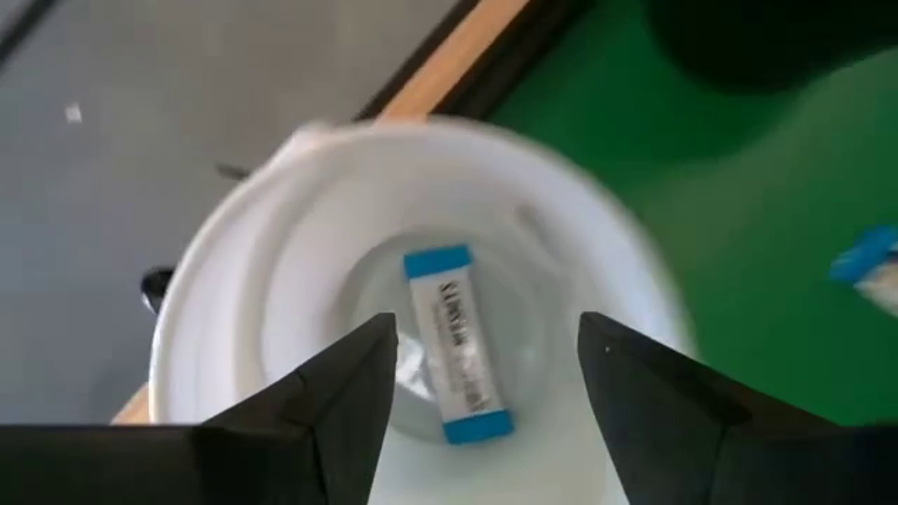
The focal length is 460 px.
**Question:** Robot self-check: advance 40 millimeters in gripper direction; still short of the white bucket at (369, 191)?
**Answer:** yes

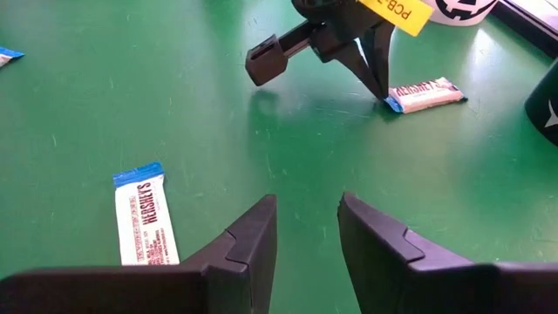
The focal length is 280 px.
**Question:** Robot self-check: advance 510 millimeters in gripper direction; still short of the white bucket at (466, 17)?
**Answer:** no

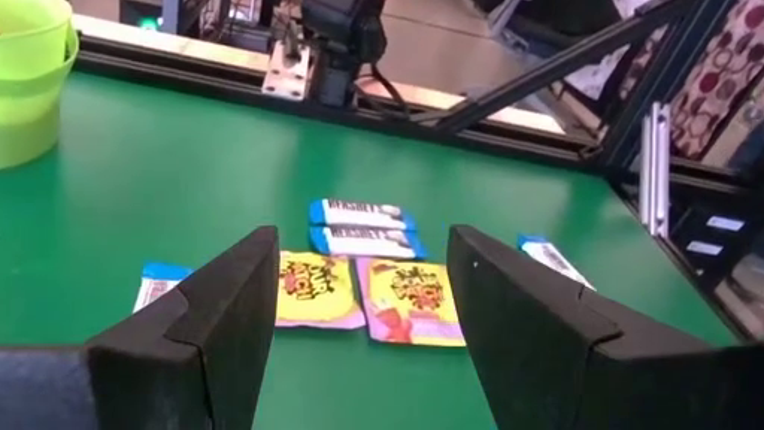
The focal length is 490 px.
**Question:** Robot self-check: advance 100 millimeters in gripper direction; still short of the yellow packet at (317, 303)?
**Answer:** yes

